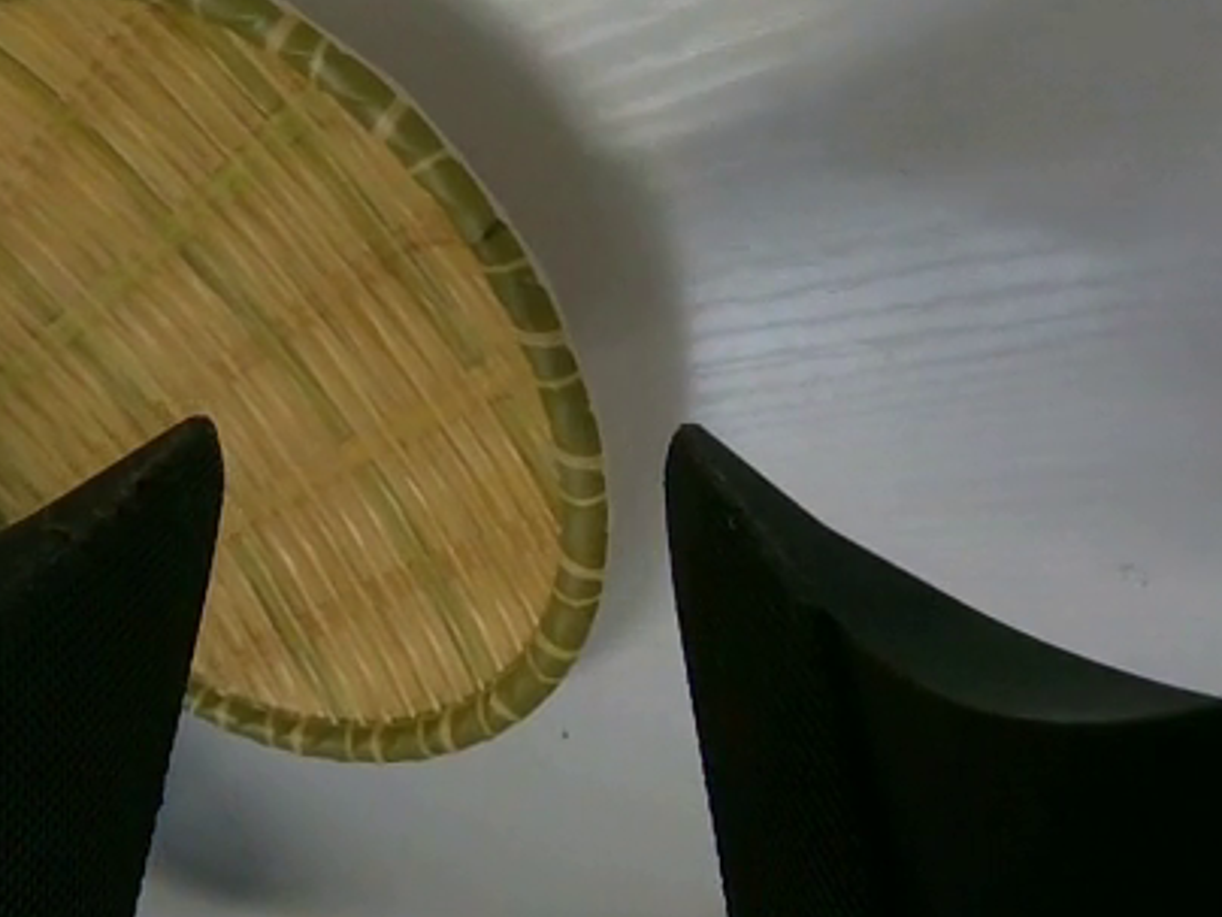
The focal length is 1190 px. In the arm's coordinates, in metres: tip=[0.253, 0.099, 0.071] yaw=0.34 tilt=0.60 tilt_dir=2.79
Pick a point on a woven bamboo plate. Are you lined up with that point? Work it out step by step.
Woven bamboo plate: at (134, 204)
Where the gripper would land if lowered vertically: (566, 315)
Offset right in the image ≈ -0.095 m
Offset up in the image ≈ -0.005 m (measured in the arm's xy plane; from this camera angle, the point appears above the landing spot)
Image right, in the arm's axes = (cos(yaw), sin(yaw)) = (cos(0.34), sin(0.34)) = (0.943, 0.333)
Image up, in the arm's axes = (-sin(yaw), cos(yaw)) = (-0.333, 0.943)
Move = offset right × image right + offset up × image up = -0.095 × (0.943, 0.333) + (-0.005) × (-0.333, 0.943) = (-0.088, -0.036) m
Goal = tip + move = (0.253, 0.099) + (-0.088, -0.036) = (0.165, 0.063) m
Length of the move = √((-0.088)² + (-0.036)²) = 0.095 m
Lined up (within 0.02 m)? 0.095 ≥ 0.02, so no
